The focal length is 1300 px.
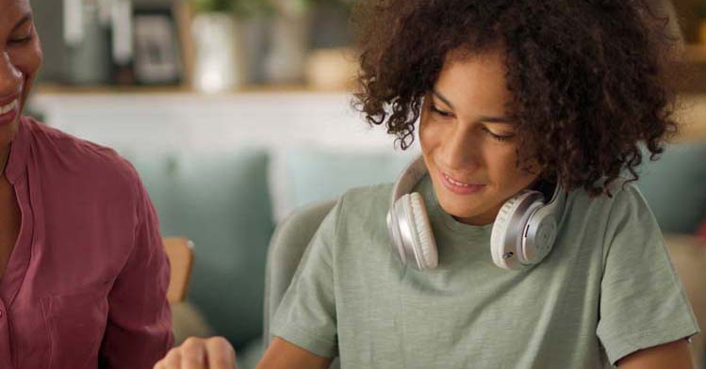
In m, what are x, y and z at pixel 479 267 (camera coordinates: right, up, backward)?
(0.14, -0.09, -1.42)

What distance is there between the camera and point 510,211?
4.34ft

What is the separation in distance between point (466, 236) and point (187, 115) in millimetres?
4013

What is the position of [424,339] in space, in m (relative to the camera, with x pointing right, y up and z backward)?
(0.08, -0.17, -1.43)

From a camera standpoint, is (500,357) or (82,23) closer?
(500,357)

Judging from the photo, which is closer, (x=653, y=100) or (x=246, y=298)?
(x=653, y=100)

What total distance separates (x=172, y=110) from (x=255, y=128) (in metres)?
0.35

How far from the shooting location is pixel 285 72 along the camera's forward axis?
18.0ft

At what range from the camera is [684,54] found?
1504 mm

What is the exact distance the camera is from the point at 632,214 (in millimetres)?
1364

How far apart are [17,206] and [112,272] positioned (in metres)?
0.13

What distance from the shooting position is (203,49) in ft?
17.7

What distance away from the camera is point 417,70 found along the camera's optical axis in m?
1.40

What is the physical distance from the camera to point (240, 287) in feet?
11.4

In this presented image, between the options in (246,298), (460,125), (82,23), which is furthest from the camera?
(82,23)

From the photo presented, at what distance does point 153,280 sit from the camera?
1.49m

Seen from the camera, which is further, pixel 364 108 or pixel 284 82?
pixel 284 82

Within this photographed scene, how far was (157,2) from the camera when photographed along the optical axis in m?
5.55

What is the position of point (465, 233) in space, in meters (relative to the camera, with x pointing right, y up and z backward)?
(0.12, -0.05, -1.42)

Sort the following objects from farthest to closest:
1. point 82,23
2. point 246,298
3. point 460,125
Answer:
point 82,23 → point 246,298 → point 460,125

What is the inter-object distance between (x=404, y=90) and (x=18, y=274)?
463mm

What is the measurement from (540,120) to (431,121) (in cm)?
11

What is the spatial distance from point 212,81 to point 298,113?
38cm
